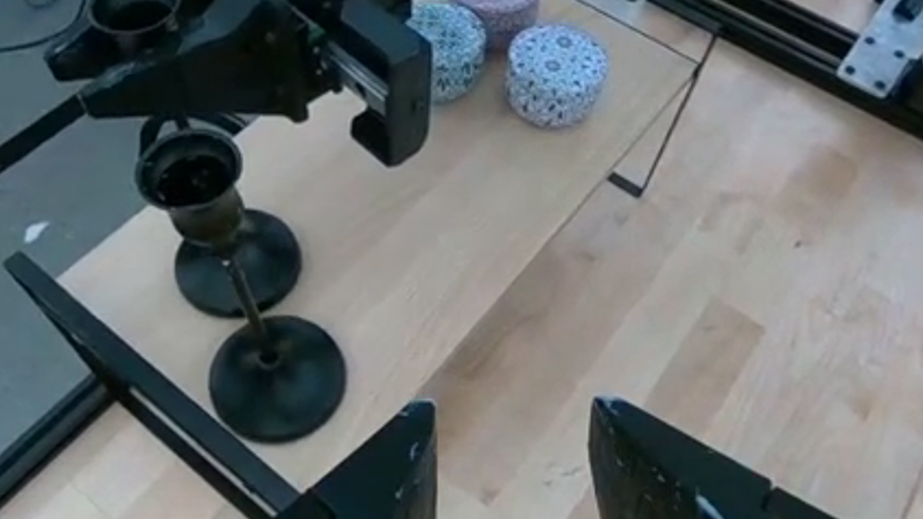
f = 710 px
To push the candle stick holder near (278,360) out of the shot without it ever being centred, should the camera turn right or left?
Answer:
right
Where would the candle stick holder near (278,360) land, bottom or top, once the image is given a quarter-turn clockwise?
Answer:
top
